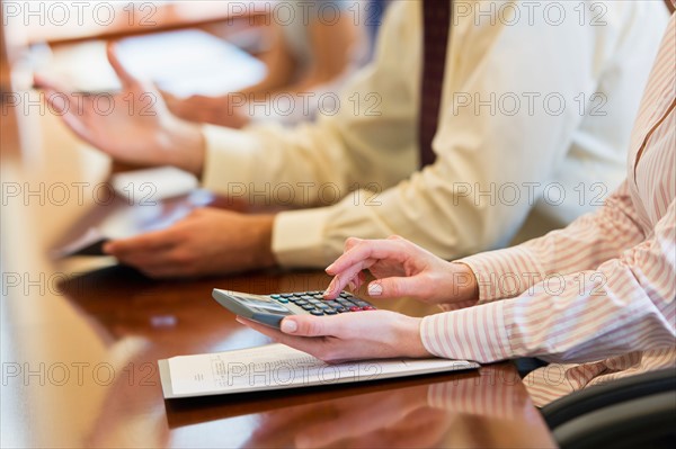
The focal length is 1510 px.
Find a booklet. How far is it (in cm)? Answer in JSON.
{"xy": [282, 370], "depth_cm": 134.6}
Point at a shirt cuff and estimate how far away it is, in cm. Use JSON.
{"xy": [470, 333], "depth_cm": 136.2}
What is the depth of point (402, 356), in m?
1.359
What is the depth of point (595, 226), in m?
1.577
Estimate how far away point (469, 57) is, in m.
1.818
